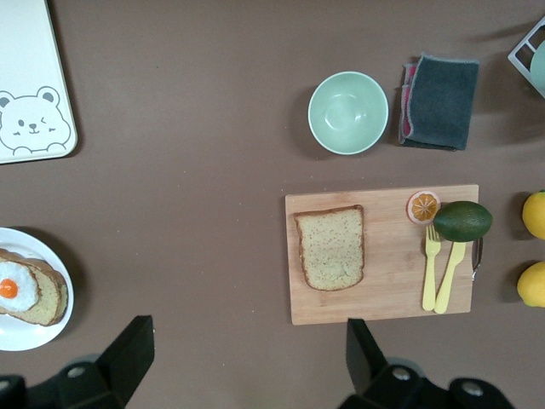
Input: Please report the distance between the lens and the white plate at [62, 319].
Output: I'd estimate 56.6 centimeters.
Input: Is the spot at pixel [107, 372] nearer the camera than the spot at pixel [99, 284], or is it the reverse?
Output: Should be the spot at pixel [107, 372].
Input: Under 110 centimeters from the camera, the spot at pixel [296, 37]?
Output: Yes
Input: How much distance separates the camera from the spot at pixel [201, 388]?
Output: Looks like 63.3 centimeters.
